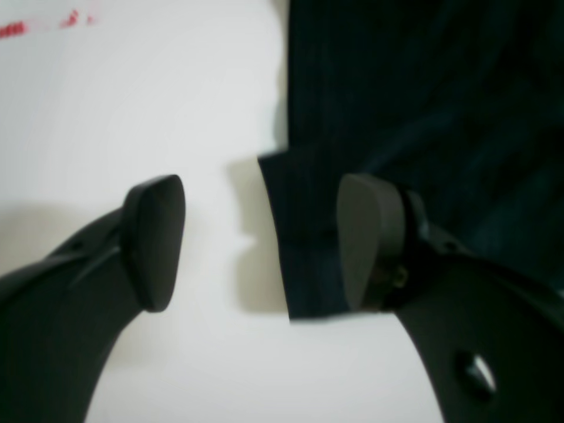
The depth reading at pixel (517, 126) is 18 centimetres.
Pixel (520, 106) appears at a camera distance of 18 centimetres.
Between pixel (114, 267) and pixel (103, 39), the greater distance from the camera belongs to pixel (103, 39).
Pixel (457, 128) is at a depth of 18 centimetres.
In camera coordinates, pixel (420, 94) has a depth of 18 centimetres.
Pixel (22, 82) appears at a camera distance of 19 centimetres.
